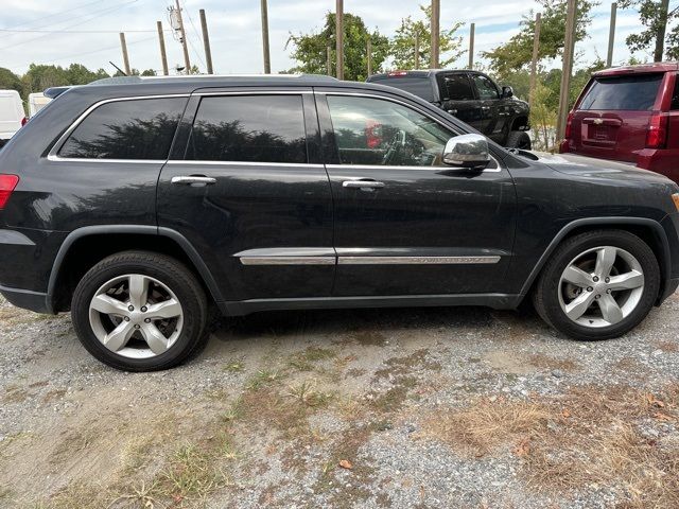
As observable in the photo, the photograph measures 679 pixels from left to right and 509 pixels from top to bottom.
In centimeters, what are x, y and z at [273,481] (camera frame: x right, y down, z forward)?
(-29, 98, 219)

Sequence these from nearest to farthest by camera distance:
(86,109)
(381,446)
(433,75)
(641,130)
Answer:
(381,446) < (86,109) < (641,130) < (433,75)

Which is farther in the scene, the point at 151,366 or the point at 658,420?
the point at 151,366

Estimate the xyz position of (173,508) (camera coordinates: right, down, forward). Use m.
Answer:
(-0.67, 1.02, 2.05)

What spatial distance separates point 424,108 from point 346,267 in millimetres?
1105

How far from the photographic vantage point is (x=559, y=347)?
3.32 metres

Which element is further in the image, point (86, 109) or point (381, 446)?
point (86, 109)

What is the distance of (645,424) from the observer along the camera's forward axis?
97.7 inches

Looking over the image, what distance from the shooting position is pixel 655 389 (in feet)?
9.17

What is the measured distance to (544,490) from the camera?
209 cm

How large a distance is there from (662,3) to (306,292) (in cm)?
1897

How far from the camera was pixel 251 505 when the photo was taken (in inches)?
81.3

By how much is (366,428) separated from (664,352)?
2041mm

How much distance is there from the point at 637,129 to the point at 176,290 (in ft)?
16.7

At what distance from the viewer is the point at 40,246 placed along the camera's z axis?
2893mm

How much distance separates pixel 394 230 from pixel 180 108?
144cm

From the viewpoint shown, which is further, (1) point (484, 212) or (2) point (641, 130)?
(2) point (641, 130)

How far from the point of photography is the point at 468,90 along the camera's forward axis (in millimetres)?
9430

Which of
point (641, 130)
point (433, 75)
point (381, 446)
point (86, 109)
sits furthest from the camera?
point (433, 75)

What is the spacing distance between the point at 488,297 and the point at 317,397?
50.9 inches

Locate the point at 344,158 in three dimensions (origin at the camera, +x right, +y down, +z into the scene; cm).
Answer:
(3, -57, 304)

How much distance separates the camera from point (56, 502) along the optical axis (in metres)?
2.10

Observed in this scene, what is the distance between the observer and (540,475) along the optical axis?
2160 mm
